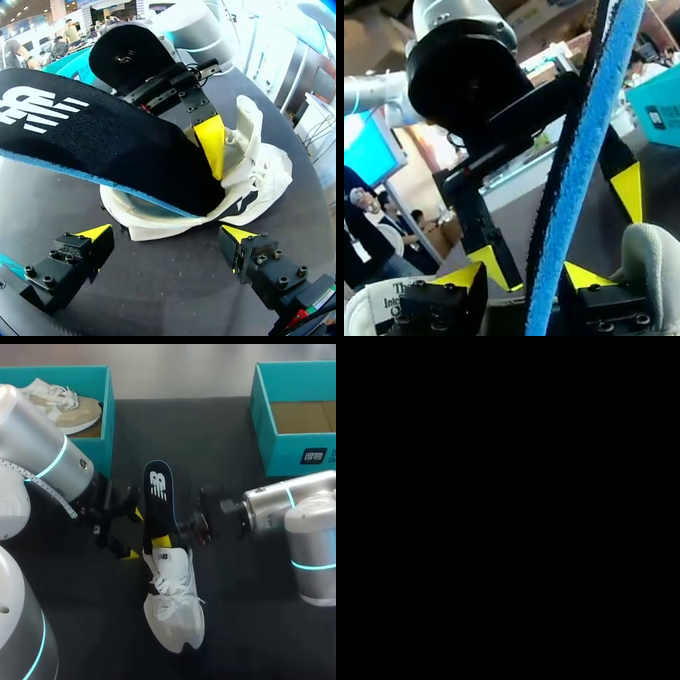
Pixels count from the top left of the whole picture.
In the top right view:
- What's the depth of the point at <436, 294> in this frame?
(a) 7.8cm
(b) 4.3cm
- (a)
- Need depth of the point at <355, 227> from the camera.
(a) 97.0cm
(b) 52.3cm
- (a)
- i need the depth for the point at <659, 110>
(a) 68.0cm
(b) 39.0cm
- (b)
